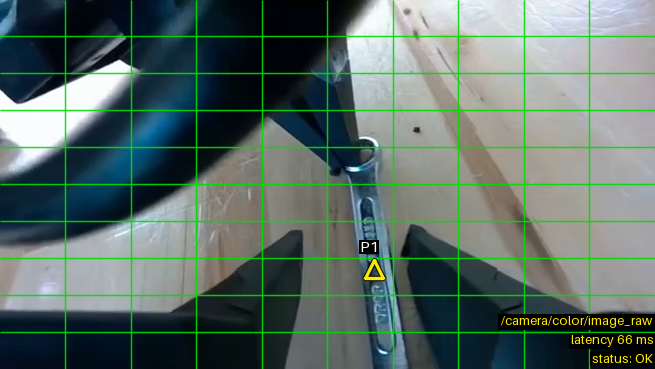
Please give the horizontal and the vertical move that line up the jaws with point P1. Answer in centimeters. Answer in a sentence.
Move 0.3 cm right and 0.1 cm down to align with point P1.
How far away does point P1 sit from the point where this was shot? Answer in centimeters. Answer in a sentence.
It's roughly 9.8 cm from the lens.
